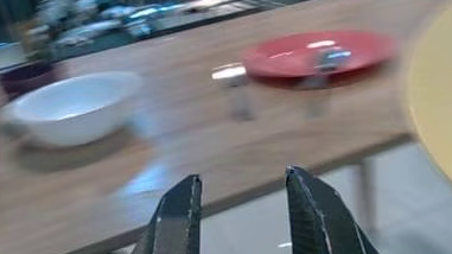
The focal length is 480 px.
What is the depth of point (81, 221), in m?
0.380
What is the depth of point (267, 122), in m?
0.489
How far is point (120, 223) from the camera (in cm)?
36.8
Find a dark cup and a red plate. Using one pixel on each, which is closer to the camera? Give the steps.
Dark cup: pixel (21, 80), depth ~ 60.6 cm
Red plate: pixel (287, 56), depth ~ 69.0 cm
Comparison: 60.6 < 69.0
Closer to the camera: dark cup
